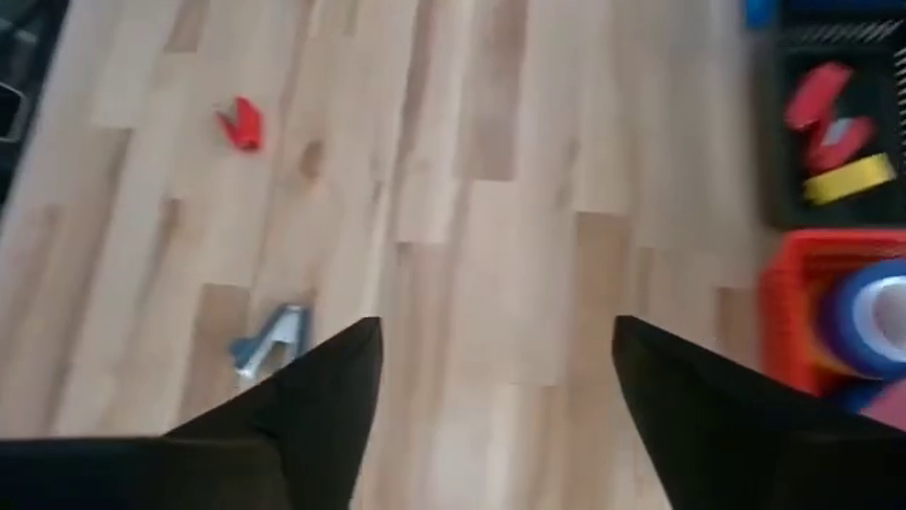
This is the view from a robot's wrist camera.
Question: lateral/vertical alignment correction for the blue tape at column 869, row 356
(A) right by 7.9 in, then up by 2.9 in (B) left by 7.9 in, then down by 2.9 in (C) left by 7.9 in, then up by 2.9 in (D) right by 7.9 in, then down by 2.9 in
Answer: (D)

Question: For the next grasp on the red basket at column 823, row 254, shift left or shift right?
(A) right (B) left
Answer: (A)

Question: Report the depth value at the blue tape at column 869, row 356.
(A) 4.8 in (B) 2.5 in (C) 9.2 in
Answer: (C)

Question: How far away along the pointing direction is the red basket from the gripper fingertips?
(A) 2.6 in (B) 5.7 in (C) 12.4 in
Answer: (B)

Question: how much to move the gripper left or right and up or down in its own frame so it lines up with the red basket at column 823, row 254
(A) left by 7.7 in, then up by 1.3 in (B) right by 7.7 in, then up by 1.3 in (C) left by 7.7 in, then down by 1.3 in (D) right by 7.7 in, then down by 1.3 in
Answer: (D)

